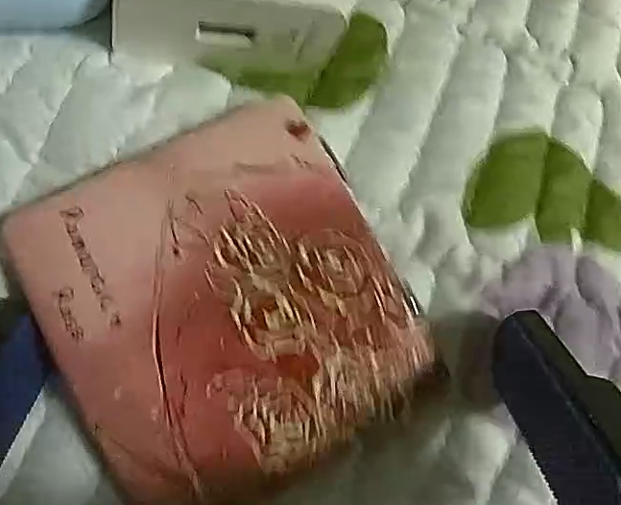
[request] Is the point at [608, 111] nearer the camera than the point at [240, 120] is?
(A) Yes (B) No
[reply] (B)
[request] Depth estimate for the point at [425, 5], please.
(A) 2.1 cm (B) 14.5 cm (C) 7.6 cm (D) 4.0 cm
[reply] (B)
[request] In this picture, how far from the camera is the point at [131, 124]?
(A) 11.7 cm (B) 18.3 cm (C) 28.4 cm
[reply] (A)
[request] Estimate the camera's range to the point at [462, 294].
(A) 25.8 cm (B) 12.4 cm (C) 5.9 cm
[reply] (B)
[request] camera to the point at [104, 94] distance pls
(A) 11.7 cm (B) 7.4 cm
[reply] (A)
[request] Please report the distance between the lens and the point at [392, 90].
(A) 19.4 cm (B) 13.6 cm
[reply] (B)
